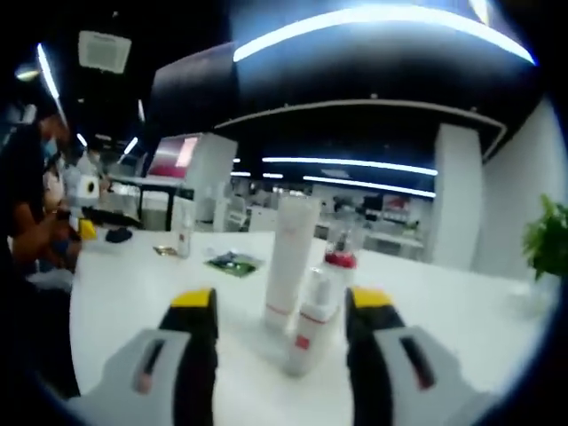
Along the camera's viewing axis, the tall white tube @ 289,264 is 22 cm out.
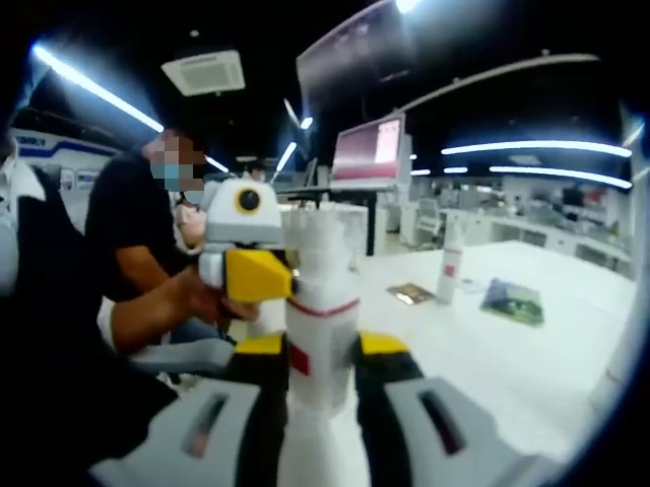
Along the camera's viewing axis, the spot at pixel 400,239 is 388 cm out.
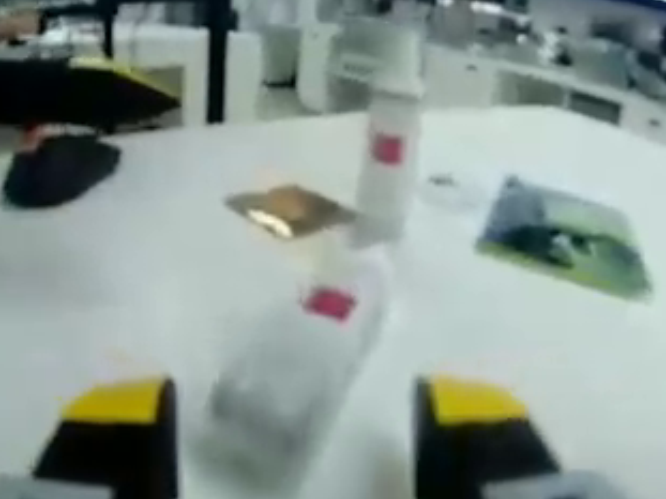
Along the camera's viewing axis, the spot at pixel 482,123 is 61 cm out.
